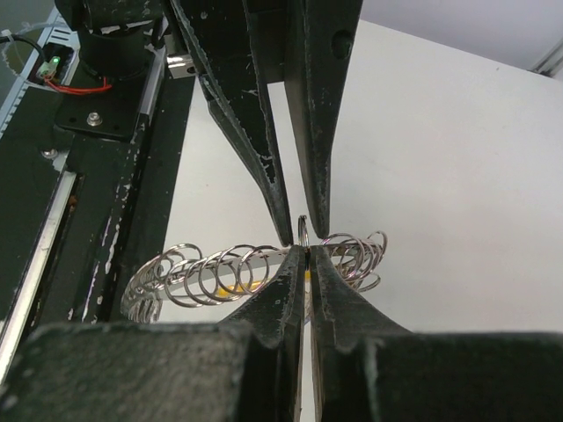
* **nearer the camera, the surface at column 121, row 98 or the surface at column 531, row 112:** The surface at column 121, row 98
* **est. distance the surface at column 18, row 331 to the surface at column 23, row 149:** 16.7 cm
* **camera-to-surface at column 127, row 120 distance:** 40.7 cm
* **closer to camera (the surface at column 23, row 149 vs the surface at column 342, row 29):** The surface at column 342, row 29
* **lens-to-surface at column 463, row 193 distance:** 49.1 cm
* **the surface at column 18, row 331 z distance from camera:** 29.9 cm
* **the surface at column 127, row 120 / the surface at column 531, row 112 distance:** 64.7 cm
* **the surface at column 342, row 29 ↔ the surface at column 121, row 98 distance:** 35.8 cm
